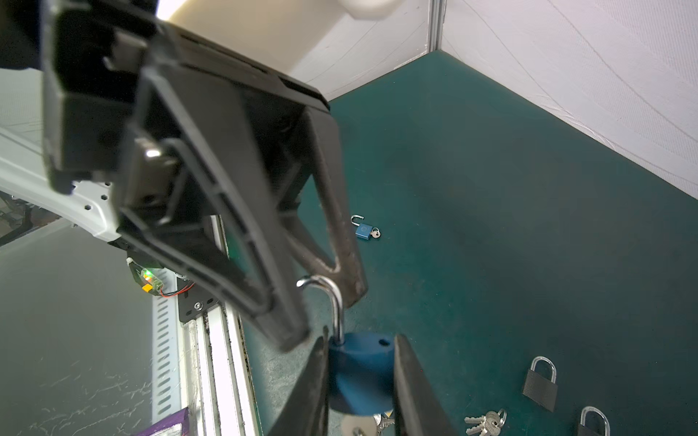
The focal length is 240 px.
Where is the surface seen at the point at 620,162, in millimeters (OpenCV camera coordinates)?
(471, -81, 447)

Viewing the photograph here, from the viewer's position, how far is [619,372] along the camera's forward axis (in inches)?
11.50

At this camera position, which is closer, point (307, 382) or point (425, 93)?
point (307, 382)

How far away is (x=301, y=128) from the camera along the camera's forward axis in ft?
0.372

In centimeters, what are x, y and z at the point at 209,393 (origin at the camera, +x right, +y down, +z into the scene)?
(-21.2, 23.8, 34.0)

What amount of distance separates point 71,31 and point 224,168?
0.168 ft

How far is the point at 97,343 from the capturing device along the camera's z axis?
15.63 inches

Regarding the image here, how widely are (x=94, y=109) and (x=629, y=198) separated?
62.6 centimetres

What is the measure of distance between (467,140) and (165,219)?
0.549 m

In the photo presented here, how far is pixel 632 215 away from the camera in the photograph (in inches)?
15.45

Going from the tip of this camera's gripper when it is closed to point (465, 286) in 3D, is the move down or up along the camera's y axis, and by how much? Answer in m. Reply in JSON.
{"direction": "down", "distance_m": 0.057}

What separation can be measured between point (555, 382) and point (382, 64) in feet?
2.469

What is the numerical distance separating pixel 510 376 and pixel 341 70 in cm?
70.6

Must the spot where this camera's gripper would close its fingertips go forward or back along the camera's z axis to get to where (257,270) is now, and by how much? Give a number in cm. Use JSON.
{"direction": "back", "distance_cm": 2.0}

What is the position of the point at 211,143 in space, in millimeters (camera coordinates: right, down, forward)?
(-42, -17, 67)

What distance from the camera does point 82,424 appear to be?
0.339 m

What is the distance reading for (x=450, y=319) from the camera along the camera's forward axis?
348 millimetres

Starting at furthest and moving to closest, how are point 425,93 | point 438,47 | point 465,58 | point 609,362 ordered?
point 438,47
point 465,58
point 425,93
point 609,362

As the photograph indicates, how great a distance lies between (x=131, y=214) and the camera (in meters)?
0.084

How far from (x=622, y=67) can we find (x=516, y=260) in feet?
1.181

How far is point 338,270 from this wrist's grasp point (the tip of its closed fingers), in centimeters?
3.0

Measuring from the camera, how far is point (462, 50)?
27.19 inches

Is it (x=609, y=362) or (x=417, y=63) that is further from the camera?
(x=417, y=63)

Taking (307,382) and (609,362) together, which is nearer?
(307,382)

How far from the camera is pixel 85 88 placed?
7.7cm

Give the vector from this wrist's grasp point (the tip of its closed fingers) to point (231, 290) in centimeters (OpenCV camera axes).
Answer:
(-4.2, -2.6, -1.3)

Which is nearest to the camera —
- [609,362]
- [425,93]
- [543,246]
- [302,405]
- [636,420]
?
[302,405]
